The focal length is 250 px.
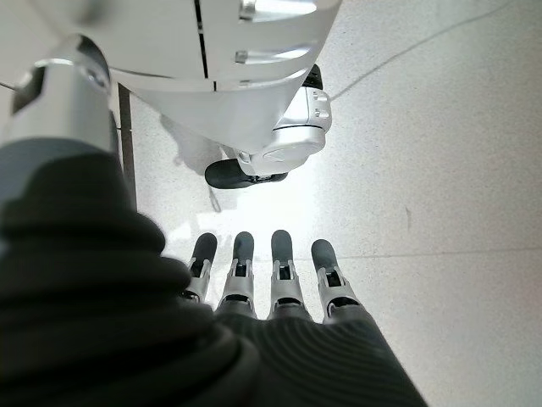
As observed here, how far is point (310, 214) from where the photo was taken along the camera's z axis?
1.712 feet

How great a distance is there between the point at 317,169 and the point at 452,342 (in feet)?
1.571

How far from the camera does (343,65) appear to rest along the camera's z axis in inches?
19.98

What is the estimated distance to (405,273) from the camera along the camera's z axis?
530 mm

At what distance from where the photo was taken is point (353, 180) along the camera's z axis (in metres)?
0.522

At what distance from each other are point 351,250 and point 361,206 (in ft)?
0.313

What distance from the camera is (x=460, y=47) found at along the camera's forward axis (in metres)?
0.510

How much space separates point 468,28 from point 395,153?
0.308 meters

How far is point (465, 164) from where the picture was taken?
524 mm

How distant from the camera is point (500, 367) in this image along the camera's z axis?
533 mm

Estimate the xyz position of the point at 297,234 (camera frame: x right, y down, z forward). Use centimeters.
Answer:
(10.3, 6.0, 52.1)

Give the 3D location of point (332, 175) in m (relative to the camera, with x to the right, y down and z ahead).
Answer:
(0.175, -0.064, 0.521)

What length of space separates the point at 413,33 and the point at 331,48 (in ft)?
0.598

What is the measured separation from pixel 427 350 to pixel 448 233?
256 mm

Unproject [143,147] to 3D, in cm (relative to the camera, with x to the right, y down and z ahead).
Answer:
(-21.2, -11.8, 50.4)

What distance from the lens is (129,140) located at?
50.6 cm

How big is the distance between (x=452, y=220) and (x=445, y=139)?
0.171 m

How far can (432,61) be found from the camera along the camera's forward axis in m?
0.515
